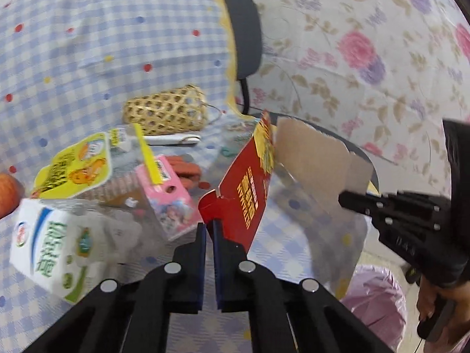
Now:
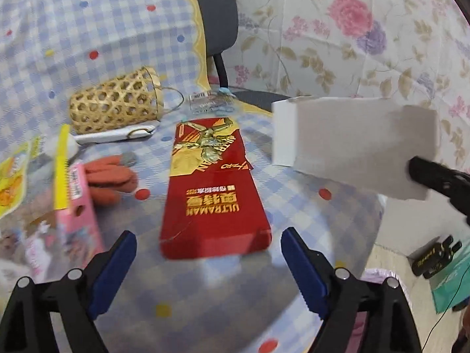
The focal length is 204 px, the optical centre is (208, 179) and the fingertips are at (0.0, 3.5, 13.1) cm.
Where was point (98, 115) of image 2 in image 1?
[153, 121]
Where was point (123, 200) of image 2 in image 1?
[189, 188]
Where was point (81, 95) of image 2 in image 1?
[138, 101]
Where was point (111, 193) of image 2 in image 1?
[186, 181]
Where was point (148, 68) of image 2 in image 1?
[195, 86]
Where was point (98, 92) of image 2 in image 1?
[154, 101]
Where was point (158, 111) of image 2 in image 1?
[202, 124]
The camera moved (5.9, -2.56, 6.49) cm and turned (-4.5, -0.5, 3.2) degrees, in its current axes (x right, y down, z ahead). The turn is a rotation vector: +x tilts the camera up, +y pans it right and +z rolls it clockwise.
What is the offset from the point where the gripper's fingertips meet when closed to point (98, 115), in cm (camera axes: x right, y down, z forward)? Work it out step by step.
In image 1: (153, 121)
Lens distortion: too large to triangulate
Depth by eye ~ 23.9 cm
Right of the camera ~ -15.0 cm
Down from the camera ~ -8.7 cm
From the fingertips = (right, down, depth) - fingertips = (-15.0, -8.7, 23.9) - (0.0, 3.5, 13.1) = (-15.0, -12.2, 10.8) cm
Would the fingertips close on that exact spot? no
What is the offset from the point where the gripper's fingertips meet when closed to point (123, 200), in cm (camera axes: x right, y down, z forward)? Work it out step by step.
In image 1: (189, 188)
Lens distortion: too large to triangulate
Depth by eye ~ 17.5 cm
Right of the camera ~ -7.9 cm
Down from the camera ~ 1.9 cm
From the fingertips = (right, down, depth) - fingertips = (-7.9, 1.9, 17.5) - (0.0, 3.5, 13.1) = (-7.9, -1.6, 4.4) cm
Would the fingertips close on that exact spot? no
